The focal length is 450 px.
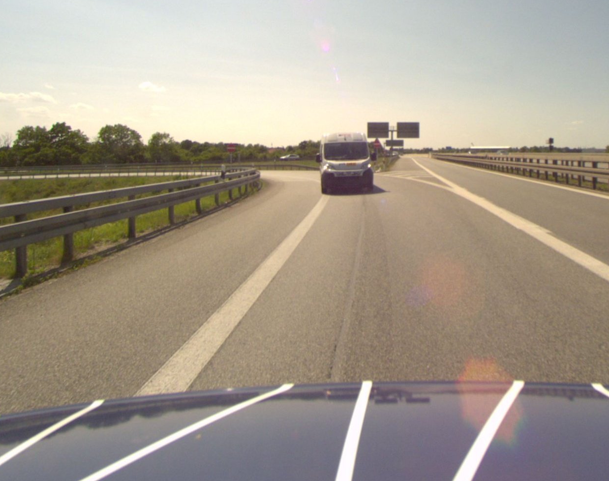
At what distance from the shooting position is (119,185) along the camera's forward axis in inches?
2419

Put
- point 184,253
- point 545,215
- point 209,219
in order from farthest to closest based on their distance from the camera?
1. point 209,219
2. point 545,215
3. point 184,253

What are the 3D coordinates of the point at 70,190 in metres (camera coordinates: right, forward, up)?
(-30.66, 64.96, 7.16)

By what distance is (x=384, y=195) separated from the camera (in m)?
16.7

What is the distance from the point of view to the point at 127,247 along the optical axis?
9458 millimetres

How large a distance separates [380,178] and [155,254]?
1982cm

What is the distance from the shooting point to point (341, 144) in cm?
1778

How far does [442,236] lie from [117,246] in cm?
634

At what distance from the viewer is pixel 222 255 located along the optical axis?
802 centimetres

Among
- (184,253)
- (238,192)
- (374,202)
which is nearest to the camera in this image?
(184,253)

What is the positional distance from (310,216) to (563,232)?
617cm

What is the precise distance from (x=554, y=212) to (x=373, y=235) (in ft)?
17.1

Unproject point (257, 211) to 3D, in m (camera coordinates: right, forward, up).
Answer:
(-1.33, 13.94, 0.93)

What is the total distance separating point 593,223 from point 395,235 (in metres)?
4.45

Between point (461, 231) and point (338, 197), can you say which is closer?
point (461, 231)

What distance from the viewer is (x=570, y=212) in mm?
10497

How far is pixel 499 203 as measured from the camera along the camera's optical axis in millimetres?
12779

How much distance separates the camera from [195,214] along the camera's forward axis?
1362cm

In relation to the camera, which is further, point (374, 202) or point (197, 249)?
point (374, 202)

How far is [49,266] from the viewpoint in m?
7.89

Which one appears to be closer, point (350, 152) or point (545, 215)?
point (545, 215)

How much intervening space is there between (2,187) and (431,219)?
7525cm

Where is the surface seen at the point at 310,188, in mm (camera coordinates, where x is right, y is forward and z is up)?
(408, 21837, 2520)
